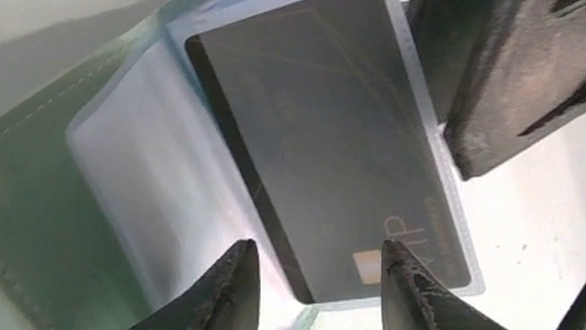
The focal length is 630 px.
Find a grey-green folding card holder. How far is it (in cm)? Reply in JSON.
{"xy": [8, 187], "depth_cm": 14.3}
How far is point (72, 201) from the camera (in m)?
0.153
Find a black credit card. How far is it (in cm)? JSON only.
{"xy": [302, 74], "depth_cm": 15.8}
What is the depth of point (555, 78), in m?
0.134
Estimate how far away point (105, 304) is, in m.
0.157
